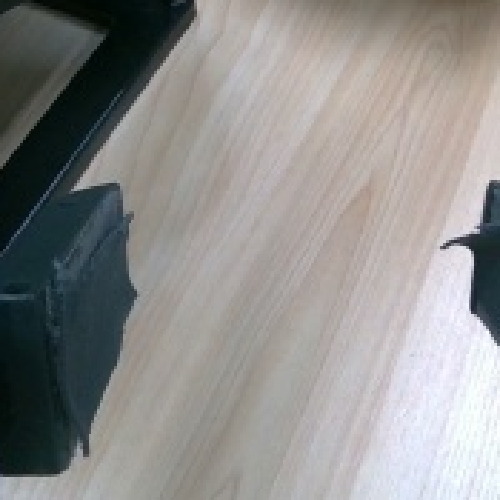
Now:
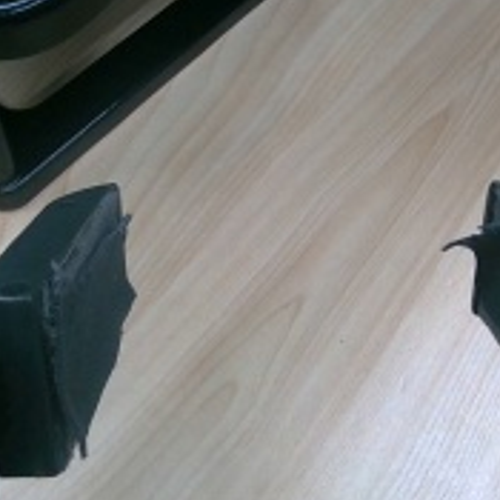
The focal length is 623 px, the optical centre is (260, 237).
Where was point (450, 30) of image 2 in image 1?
[358, 77]
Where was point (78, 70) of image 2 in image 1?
out of view
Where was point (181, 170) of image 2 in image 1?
hidden
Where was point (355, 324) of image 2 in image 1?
[306, 489]
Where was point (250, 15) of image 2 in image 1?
[128, 115]
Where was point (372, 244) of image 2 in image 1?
[310, 379]
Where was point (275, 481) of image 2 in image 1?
out of view
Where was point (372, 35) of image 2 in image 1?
[272, 106]
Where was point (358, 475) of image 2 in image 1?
out of view
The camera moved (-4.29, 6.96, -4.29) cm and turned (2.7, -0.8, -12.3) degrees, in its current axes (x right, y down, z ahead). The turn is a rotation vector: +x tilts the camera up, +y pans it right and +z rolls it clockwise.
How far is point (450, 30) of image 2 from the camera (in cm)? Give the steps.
Same point in image 1: (358, 77)
Lens distortion: small
Without the rotation = (358, 77) rotated by (-2.7, 0.8, 12.3) degrees = (394, 133)
Shift in y = 133 - 30 = 103 px
Pixels from centre = 133 - 237 = -104 px
Depth = (focal length * move down - pixels from centre * move ahead) / shift = (623 * 6.96 - (-104) * (-4.29)) / 103 = (4336.08 - 446.16) / 103 = 3889.92 / 103 = 37.8 cm
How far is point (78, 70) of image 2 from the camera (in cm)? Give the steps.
Same point in image 1: out of view, so can't triangulate
Depth ~ 32.3 cm
